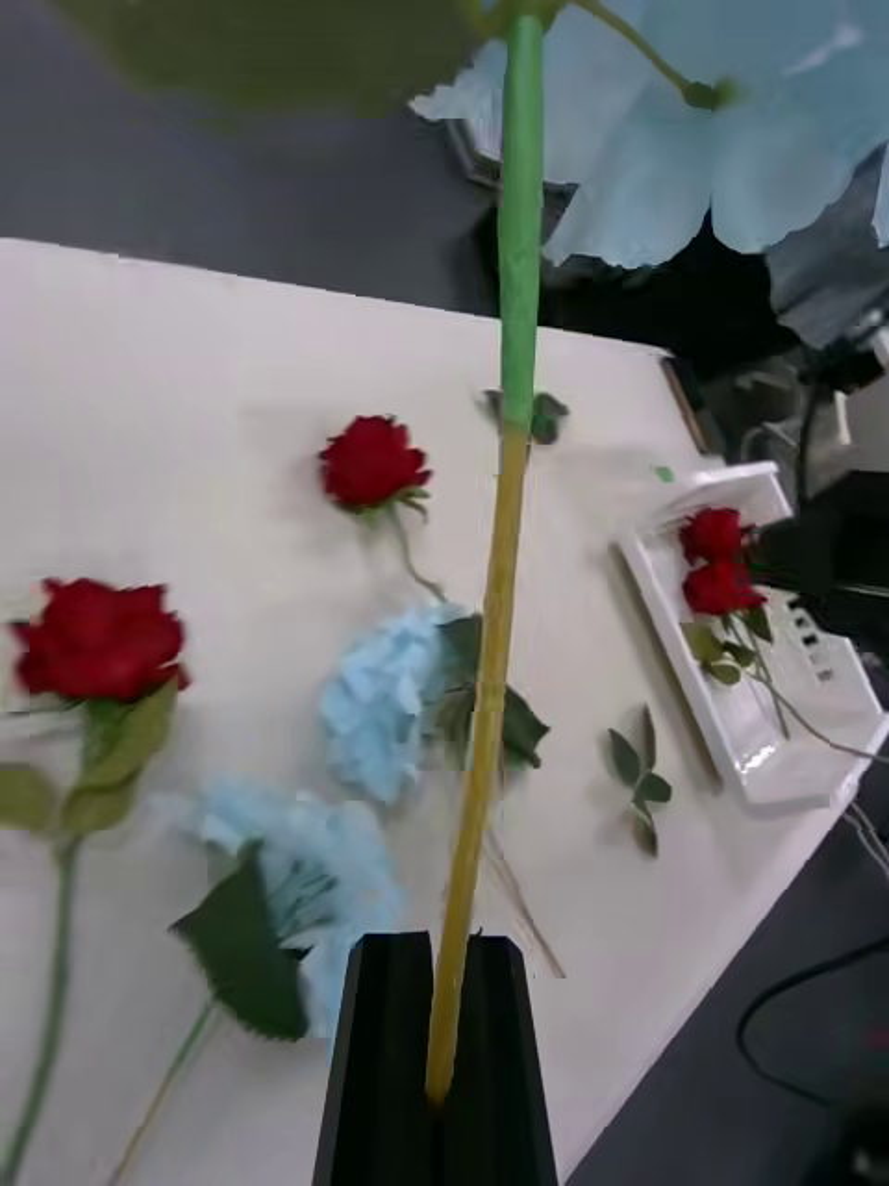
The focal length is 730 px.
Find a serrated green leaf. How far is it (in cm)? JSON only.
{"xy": [37, 805], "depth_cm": 35.4}
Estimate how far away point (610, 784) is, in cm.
68.4
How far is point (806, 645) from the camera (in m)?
0.941
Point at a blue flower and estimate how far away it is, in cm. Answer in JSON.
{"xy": [375, 718], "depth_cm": 48.3}
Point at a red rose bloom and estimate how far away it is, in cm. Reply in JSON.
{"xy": [721, 586], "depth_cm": 84.1}
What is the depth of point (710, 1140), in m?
1.667
